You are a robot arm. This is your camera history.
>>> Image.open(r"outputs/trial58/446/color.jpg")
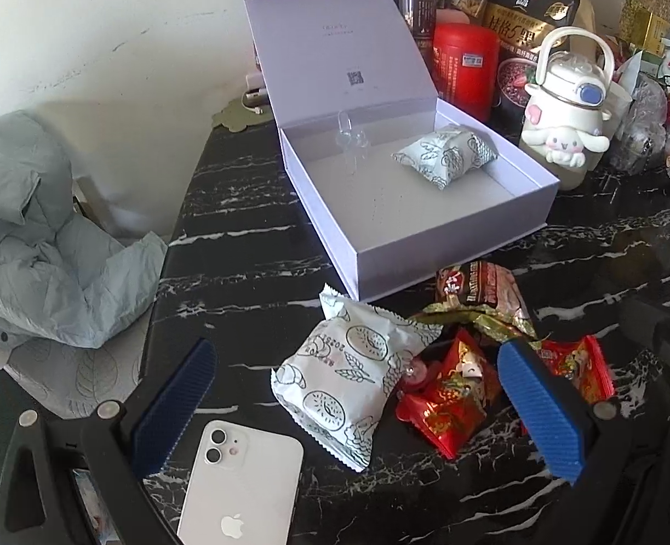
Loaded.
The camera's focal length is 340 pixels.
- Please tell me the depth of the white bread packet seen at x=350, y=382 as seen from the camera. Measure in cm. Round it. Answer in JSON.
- {"estimate_cm": 19}
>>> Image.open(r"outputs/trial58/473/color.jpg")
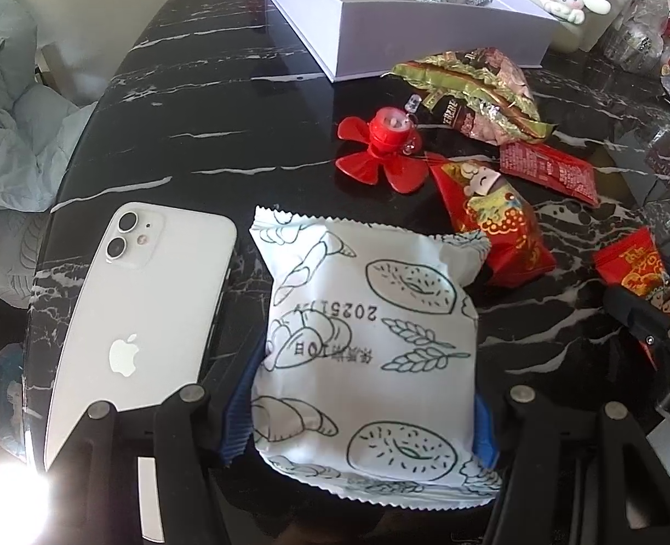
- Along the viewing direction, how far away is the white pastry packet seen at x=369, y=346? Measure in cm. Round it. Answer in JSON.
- {"estimate_cm": 8}
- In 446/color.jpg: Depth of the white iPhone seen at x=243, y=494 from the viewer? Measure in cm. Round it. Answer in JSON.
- {"estimate_cm": 17}
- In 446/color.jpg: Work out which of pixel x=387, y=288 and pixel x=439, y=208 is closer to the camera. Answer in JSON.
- {"estimate": "pixel x=387, y=288"}
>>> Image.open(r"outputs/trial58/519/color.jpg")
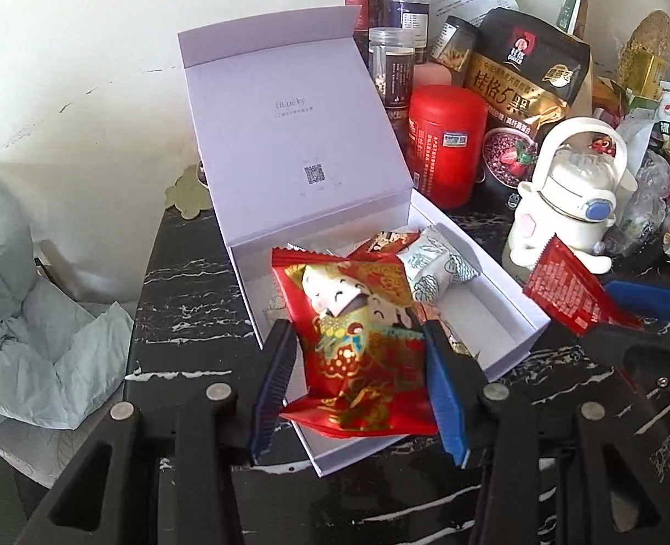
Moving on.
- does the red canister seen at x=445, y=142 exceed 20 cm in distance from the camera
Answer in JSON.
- {"estimate": true}
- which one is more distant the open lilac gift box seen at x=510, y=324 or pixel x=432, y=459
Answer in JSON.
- {"estimate": "open lilac gift box seen at x=510, y=324"}
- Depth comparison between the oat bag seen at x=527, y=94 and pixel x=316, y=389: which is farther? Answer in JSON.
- {"estimate": "oat bag seen at x=527, y=94"}
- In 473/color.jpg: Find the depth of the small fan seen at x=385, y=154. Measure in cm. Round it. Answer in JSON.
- {"estimate_cm": 16}
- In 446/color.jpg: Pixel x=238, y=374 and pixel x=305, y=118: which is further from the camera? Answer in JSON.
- {"estimate": "pixel x=305, y=118"}
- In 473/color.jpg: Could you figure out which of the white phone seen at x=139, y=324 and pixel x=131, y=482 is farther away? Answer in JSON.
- {"estimate": "white phone seen at x=139, y=324"}
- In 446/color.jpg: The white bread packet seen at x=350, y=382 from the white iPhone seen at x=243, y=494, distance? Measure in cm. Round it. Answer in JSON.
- {"estimate_cm": 10}
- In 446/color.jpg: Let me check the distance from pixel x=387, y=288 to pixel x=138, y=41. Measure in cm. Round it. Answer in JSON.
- {"estimate_cm": 66}
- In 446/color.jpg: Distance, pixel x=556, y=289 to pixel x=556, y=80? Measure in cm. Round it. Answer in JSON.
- {"estimate_cm": 22}
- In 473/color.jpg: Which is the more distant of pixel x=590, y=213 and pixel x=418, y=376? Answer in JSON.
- {"estimate": "pixel x=590, y=213"}
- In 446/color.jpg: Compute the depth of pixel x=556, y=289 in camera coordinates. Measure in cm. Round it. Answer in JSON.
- {"estimate_cm": 26}
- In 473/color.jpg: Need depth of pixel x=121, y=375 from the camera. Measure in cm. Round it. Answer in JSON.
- {"estimate_cm": 11}
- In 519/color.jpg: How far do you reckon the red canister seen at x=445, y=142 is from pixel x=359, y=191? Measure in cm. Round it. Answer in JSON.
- {"estimate_cm": 12}
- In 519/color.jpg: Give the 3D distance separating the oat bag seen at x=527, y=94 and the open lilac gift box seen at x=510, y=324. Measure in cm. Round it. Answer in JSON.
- {"estimate_cm": 28}
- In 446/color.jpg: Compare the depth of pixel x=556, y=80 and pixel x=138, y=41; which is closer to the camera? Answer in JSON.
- {"estimate": "pixel x=556, y=80"}
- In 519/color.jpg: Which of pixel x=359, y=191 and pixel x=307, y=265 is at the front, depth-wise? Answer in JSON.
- {"estimate": "pixel x=307, y=265"}
